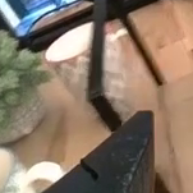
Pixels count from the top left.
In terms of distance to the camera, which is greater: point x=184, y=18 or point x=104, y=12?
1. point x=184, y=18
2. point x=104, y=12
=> 1
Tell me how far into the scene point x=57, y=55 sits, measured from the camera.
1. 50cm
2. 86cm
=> 1
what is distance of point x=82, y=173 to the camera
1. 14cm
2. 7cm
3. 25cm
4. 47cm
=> 2
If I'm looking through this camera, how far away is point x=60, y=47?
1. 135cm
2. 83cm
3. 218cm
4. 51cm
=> 4
